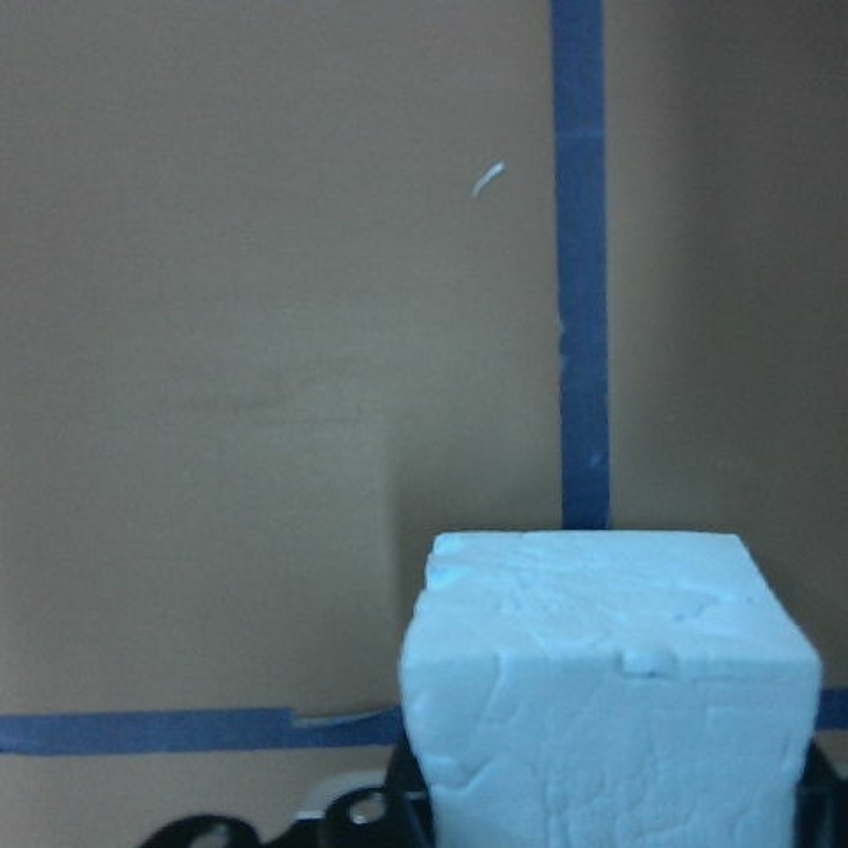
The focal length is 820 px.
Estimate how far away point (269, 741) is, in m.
0.179
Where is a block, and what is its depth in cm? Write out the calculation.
Position in the image: (612, 688)
Edges: (401, 689), (818, 689)
Span in pixels = 818 - 401 = 417 px
Physical span ≈ 5.9 cm
Distance = focal length · physical span / span in pixels = 820 · 5.9 / 417 = 11.6 cm
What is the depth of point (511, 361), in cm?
16.6
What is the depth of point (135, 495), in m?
0.170
